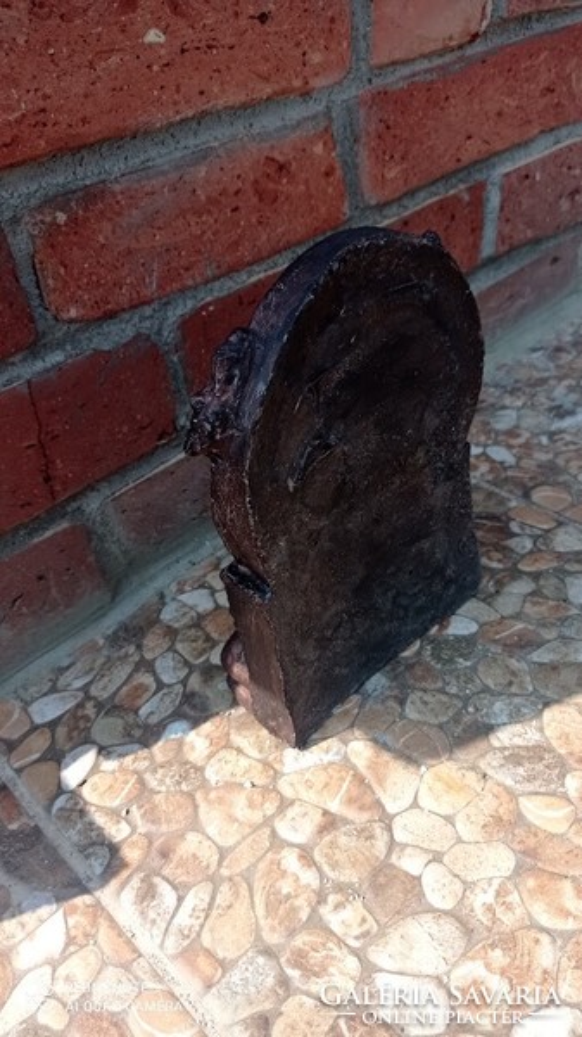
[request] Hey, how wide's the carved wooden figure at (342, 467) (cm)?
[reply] ~15.1 centimetres
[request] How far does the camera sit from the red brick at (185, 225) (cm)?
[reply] ~86.4 centimetres
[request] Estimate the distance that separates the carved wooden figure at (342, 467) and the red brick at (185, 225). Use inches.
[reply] ~7.5 inches
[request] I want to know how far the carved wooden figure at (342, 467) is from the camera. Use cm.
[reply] ~78.0 centimetres
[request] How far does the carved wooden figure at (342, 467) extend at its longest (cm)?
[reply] ~27.5 centimetres
